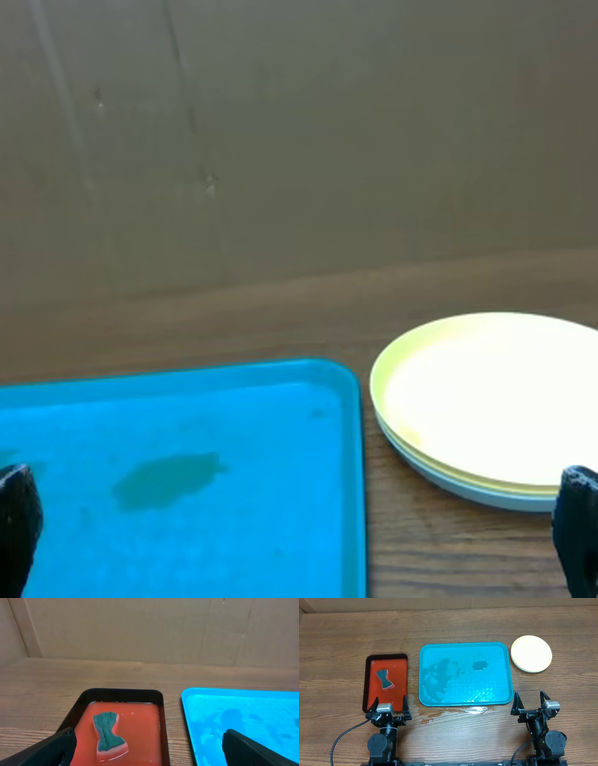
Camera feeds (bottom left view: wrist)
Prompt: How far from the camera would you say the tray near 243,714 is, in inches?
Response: 13.9 inches

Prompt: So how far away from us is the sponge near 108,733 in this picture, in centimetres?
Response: 26.4 centimetres

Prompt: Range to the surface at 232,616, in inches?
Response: 20.7 inches

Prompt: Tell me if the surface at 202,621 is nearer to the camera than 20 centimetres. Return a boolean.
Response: False

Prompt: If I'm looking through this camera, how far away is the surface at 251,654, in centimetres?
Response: 58.6 centimetres

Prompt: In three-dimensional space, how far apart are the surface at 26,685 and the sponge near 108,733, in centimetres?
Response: 35.1 centimetres

